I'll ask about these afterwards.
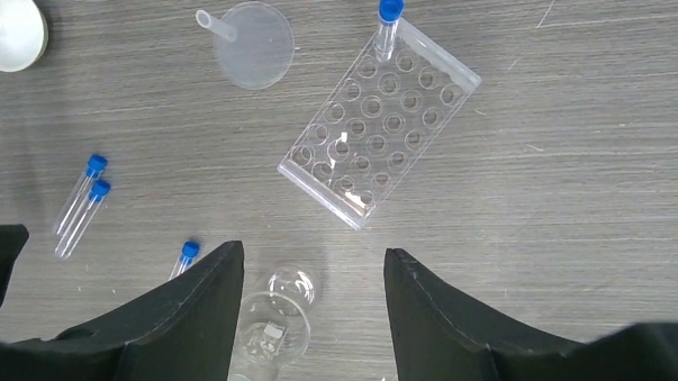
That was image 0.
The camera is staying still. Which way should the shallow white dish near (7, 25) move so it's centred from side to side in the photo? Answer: Right.
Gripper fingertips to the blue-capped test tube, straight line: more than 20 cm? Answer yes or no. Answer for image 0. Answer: Yes.
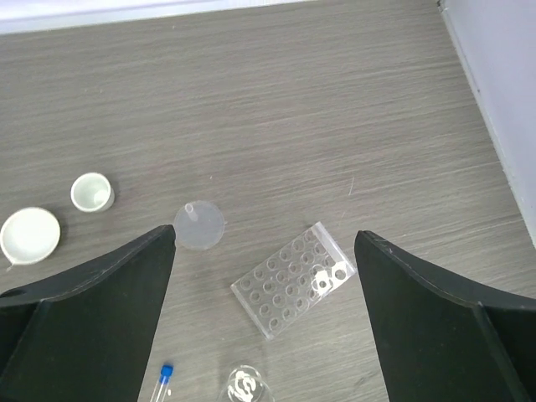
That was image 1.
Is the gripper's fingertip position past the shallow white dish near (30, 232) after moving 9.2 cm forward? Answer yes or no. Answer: No.
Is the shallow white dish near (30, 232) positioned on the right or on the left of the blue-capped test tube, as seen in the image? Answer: Left.
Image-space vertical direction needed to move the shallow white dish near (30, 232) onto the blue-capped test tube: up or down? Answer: Down.
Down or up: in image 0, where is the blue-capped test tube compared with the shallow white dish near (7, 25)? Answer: Down.
